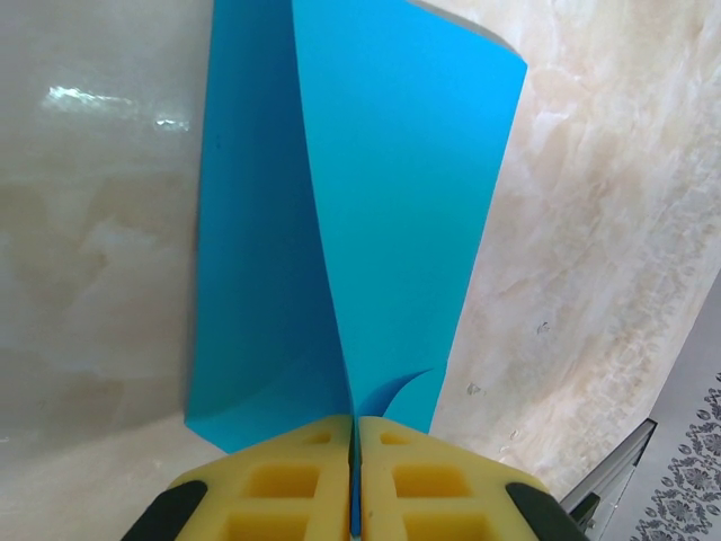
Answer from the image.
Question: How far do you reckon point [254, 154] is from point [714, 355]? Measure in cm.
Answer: 69.7 cm

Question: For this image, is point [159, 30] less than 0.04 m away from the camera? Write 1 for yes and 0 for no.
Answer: 0

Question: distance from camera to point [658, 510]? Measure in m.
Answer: 0.661 m

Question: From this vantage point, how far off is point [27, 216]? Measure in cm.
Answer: 6.5 cm

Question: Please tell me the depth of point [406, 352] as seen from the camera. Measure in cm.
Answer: 13.7 cm

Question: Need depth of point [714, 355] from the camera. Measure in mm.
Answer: 566 mm

